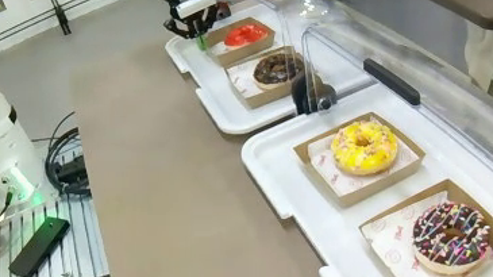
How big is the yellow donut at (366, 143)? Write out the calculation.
True span ~ 9.1 cm
Edge pixels: (332, 147), (396, 147)
Span in the image = 396 - 332 = 64 px
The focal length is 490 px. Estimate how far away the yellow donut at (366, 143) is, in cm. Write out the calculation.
Depth = focal length * true span / span in the image = 490 * 9.1 / 64 = 69.7 cm
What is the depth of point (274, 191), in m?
0.656
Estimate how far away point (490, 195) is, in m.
0.551
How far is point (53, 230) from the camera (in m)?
0.974
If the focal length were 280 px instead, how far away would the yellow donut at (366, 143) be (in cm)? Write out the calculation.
Depth = focal length * true span / span in the image = 280 * 9.1 / 64 = 39.8 cm
